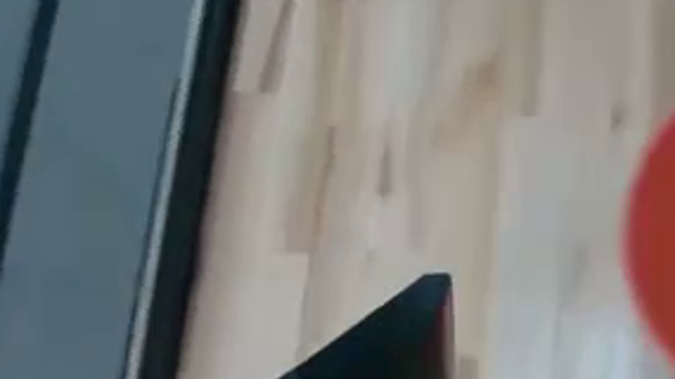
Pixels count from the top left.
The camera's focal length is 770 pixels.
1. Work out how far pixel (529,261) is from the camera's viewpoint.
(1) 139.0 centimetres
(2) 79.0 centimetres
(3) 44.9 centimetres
(3) 44.9 centimetres
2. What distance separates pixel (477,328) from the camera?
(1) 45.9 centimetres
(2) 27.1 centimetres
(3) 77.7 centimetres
(1) 45.9 centimetres
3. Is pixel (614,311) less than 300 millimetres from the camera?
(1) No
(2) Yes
(1) No
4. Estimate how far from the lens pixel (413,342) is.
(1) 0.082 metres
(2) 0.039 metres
(1) 0.082 metres
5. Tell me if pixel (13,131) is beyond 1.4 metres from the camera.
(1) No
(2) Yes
(2) Yes
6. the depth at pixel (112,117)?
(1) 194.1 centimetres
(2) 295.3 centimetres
(1) 194.1 centimetres
